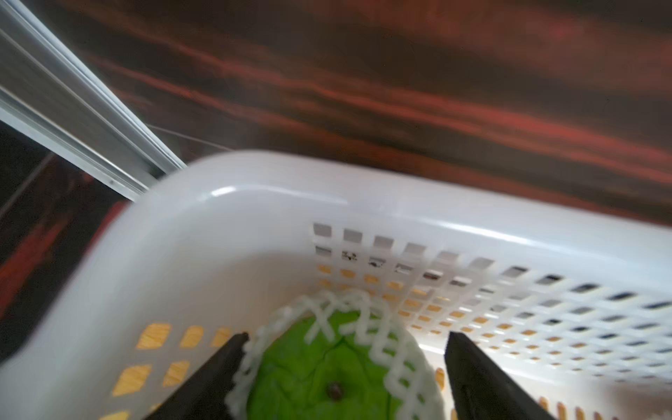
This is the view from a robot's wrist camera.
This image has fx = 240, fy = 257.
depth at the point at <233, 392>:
7.7 cm
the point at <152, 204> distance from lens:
6.3 cm
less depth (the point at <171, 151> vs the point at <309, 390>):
the point at <309, 390>
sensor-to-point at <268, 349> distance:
8.2 cm
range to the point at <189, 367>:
8.3 cm
